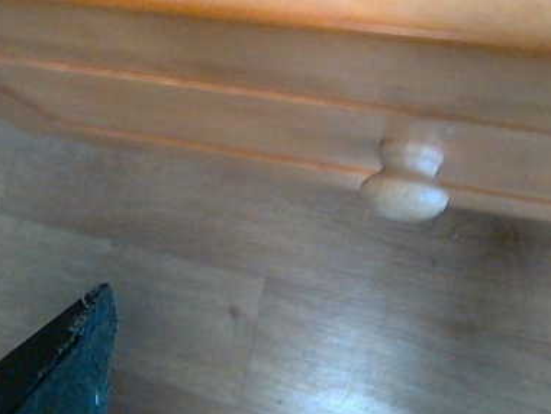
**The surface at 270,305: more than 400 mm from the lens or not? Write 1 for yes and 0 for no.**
1

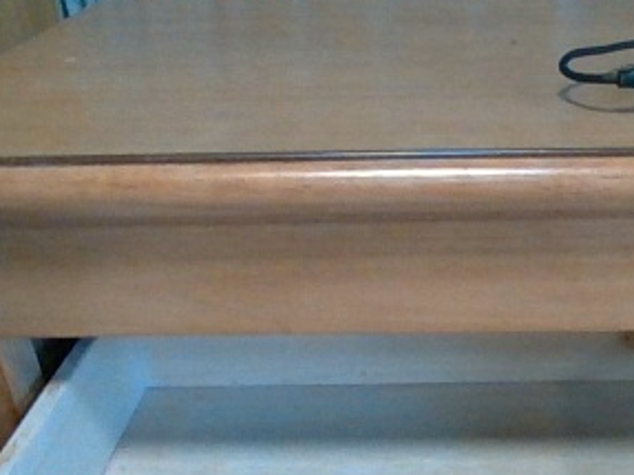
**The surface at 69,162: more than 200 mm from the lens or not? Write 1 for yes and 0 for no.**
1

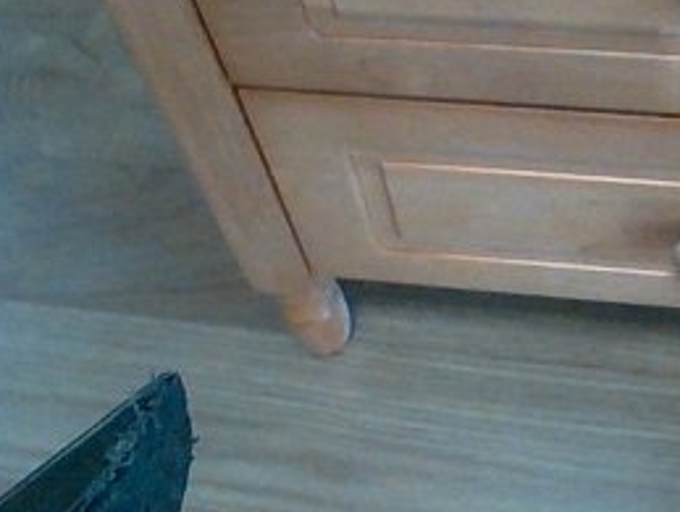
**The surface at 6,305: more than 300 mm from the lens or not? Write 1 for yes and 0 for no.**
1

